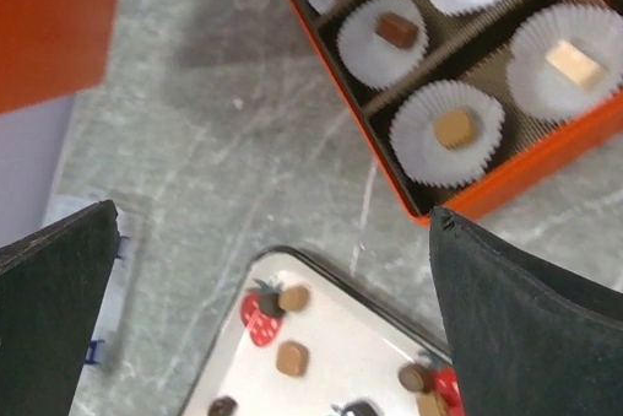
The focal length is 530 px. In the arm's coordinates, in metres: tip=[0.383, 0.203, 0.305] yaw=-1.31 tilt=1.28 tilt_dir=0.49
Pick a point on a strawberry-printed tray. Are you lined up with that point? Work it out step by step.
Strawberry-printed tray: pixel (320, 376)
Going straight down, the gripper lands at: (538, 285)
Error right in the picture: about -0.182 m
Error up in the picture: about -0.064 m
Picture right, in the arm's axes = (cos(yaw), sin(yaw)) = (cos(-1.31), sin(-1.31)) = (0.258, -0.966)
Picture up, in the arm's axes = (-sin(yaw), cos(yaw)) = (0.966, 0.258)
Move = error right * picture right + error up * picture up = -0.182 * (0.258, -0.966) + (-0.064) * (0.966, 0.258) = (-0.109, 0.159) m
New position = tip + move = (0.383, 0.203) + (-0.109, 0.159) = (0.274, 0.362) m
Length of the move = sqrt((-0.109)^2 + 0.159^2) = 0.193 m
Lined up (within 0.02 m)? 0.193 >= 0.02, so no
